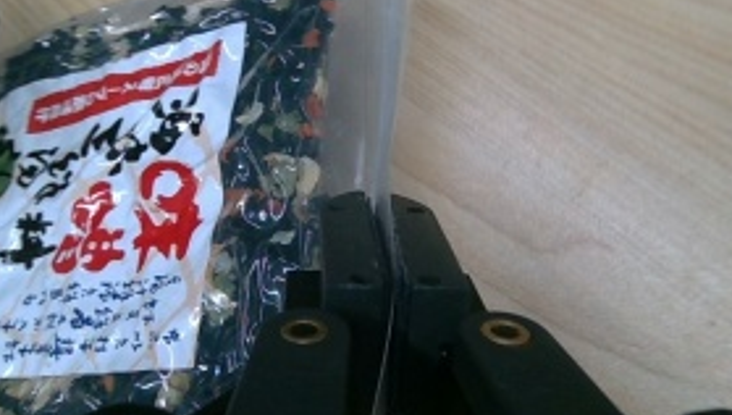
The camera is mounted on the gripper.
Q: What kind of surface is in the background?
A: It is a light-coloured surface with a wood grain.
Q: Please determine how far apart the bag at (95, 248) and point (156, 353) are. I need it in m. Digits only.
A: 0.042
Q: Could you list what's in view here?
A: Gripper jaws, a clear food packet, a wooden surface
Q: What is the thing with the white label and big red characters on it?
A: It is a clear plastic packet of dried food with dark, pale and orange bits.
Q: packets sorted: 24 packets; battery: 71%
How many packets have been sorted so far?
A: So far, 24 packets have been sorted.
